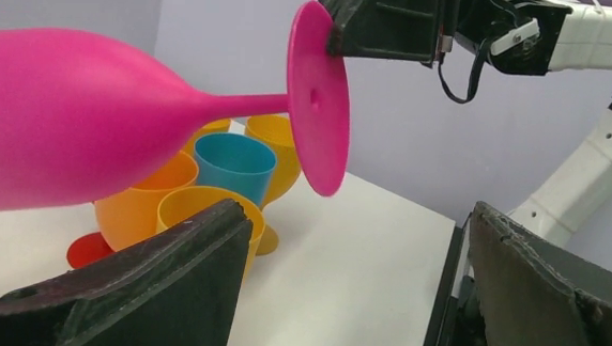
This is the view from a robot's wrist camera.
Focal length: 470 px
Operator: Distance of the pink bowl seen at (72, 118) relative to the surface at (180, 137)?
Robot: 3.8 cm
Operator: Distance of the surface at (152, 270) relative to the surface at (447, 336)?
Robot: 54.2 cm
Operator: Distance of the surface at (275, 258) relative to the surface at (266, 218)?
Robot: 8.8 cm
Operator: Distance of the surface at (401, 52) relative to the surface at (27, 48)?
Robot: 16.2 cm
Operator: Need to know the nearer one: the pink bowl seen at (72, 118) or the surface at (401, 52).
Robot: the pink bowl seen at (72, 118)
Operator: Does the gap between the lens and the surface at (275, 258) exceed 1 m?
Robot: nope
